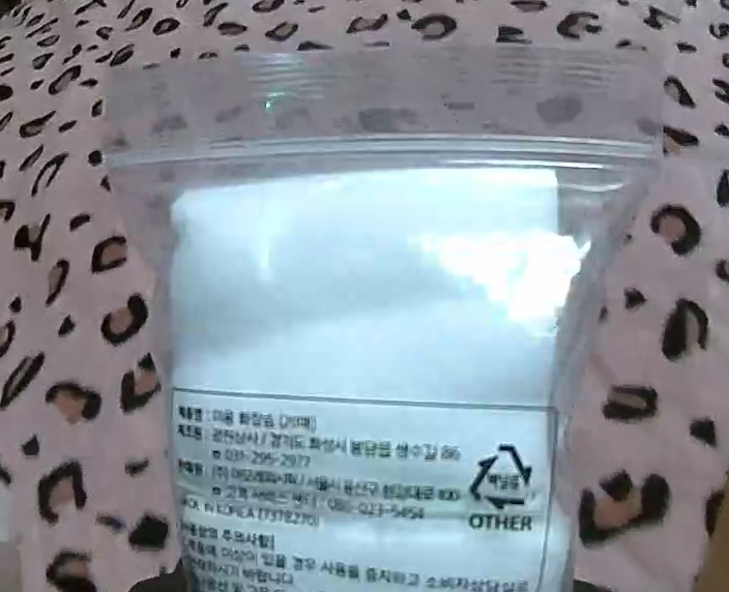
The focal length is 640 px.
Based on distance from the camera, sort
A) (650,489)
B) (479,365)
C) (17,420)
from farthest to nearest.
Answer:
(17,420), (650,489), (479,365)

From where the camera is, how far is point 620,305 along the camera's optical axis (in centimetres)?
32.2

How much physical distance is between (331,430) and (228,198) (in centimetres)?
3.7

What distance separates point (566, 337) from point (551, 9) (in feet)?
1.627

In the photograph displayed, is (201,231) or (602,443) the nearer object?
(201,231)

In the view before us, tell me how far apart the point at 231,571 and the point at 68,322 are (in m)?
0.345

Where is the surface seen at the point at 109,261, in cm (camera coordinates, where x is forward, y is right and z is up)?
(40.4, -17.1, 2.5)

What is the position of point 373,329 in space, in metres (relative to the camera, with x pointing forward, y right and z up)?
(0.085, 0.001, -0.004)

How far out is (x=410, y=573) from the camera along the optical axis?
0.266ft

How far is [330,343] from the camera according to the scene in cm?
8.6

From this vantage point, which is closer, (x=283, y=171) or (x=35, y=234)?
(x=283, y=171)

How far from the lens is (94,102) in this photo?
0.506m

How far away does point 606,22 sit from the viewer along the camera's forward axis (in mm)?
470

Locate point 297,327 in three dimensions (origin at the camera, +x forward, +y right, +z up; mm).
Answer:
(87, -9, -4)

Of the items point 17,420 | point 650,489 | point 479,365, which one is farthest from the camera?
point 17,420

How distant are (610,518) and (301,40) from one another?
1.415ft

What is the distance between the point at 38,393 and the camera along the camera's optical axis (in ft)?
1.175

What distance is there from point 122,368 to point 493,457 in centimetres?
32.2

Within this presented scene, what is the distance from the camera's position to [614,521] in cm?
26.7

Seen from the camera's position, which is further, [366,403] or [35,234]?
[35,234]

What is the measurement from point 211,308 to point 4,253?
426 mm

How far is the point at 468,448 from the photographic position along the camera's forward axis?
0.081 m

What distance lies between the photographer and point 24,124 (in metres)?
0.512
